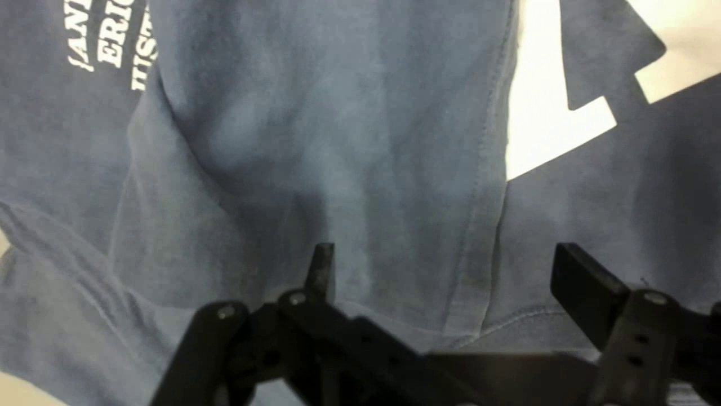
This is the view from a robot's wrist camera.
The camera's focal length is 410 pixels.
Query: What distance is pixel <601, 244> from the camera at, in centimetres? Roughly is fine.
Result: 18 centimetres
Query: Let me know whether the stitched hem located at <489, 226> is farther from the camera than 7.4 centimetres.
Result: yes
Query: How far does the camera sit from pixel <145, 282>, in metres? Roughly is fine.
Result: 0.17 metres
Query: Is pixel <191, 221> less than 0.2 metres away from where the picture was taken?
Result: yes
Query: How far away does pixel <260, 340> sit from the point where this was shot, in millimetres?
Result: 111 millimetres
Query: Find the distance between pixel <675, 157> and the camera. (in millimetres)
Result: 160 millimetres
